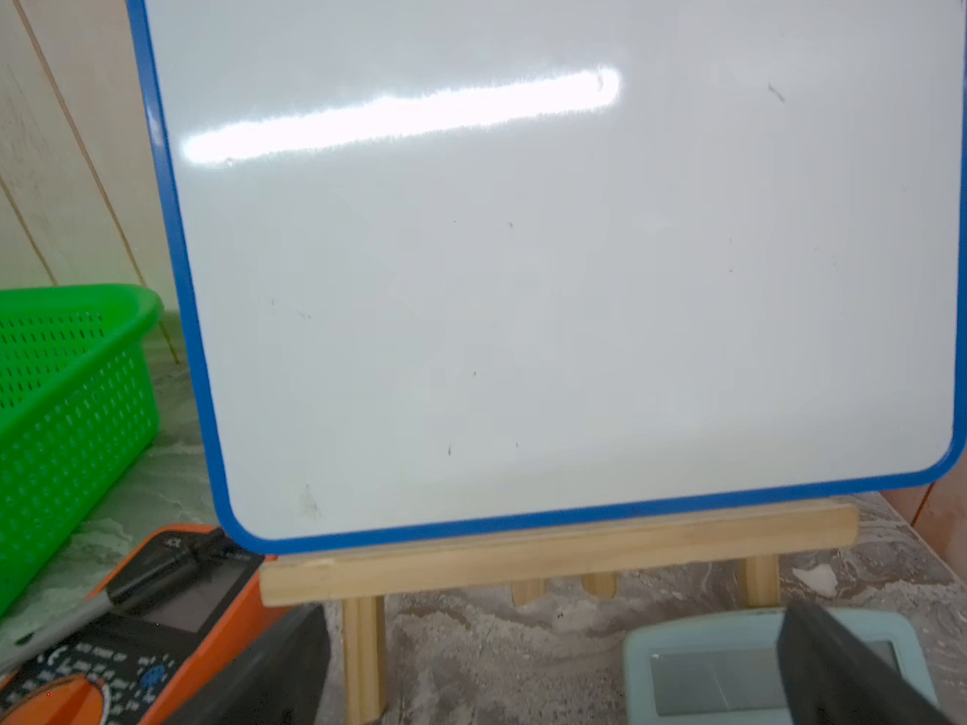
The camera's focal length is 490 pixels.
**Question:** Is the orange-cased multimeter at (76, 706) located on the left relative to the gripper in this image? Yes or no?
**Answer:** yes

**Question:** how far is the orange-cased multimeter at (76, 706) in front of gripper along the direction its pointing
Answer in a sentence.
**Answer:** The forward offset of the orange-cased multimeter at (76, 706) from the gripper's fingertips along the approach axis is 4.9 cm.

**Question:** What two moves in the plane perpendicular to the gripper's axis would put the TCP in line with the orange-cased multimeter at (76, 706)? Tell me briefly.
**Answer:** It's 18.7 cm left and 11.1 cm down.

